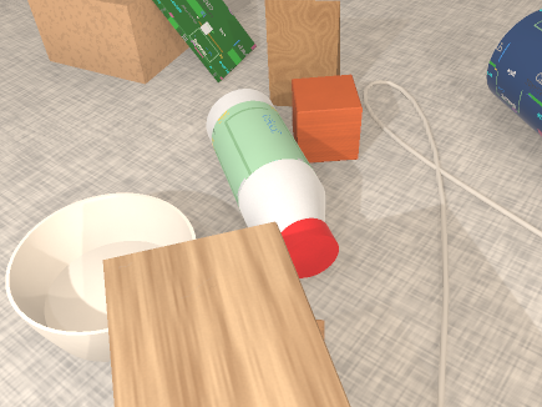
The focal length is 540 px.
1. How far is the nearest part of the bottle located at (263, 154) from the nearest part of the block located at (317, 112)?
0.2 inches
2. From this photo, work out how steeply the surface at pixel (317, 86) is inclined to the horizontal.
0°
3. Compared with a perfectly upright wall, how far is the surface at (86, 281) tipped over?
90°
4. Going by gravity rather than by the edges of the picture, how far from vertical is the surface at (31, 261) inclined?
12°
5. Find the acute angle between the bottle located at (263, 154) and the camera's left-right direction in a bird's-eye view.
72°
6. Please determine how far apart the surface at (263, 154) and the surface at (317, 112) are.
2.3 inches
